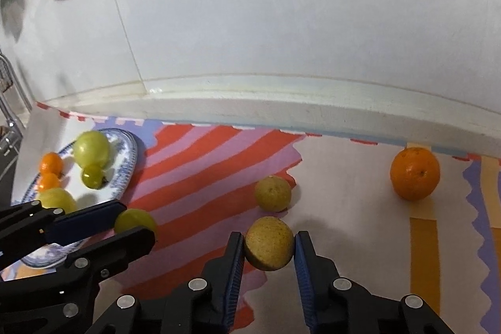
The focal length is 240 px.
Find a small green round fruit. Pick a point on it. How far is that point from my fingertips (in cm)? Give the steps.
Where the fingertips would meet: pixel (270, 240), depth ≈ 12.9 cm
Small green round fruit: pixel (268, 248), depth ≈ 11.0 cm
Forward = object depth - fingertip depth = 11.0 - 12.9 = -1.9 cm
Right of the fingertips ≈ -0.1 cm
Down from the fingertips ≈ -0.2 cm
Total distance = √(forward² + right² + down²) = √((-1.9)² + (-0.1)² + (-0.2)²) = 1.9 cm
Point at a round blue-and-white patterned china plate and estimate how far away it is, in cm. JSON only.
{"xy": [120, 168], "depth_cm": 23.1}
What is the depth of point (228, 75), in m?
0.232
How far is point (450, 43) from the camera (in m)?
0.135
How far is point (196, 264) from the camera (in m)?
0.159
